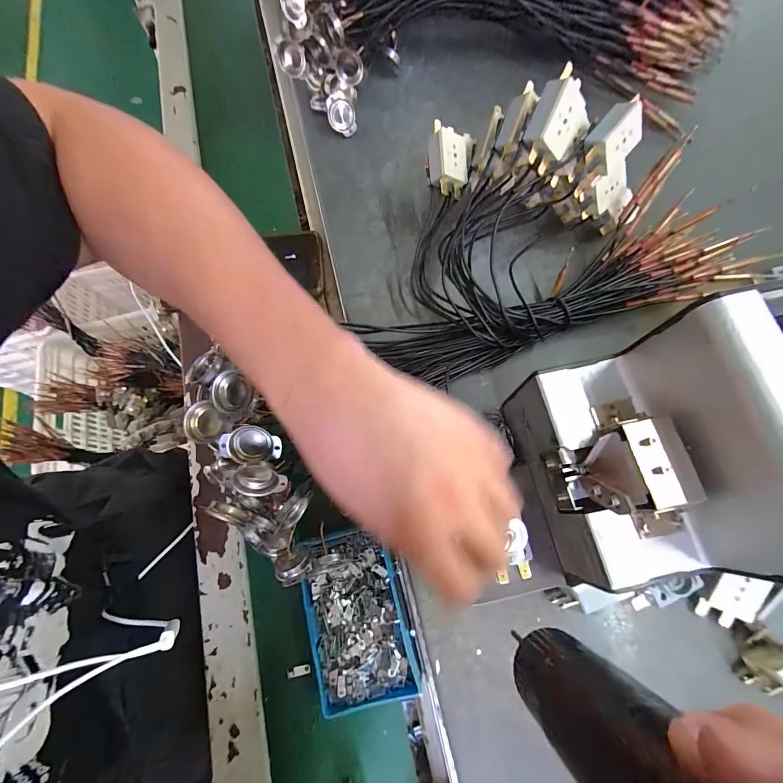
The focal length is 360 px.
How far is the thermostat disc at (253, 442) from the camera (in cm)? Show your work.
Opposite edges: (217, 447), (281, 441)
Real size ~ 4.1 cm
Size in the image = sqrt((281 - 217)**2 + (447 - 441)**2) = 64 px
Distance = focal length * real size / size in the image = 360 * 4.1 / 64 = 23.1 cm
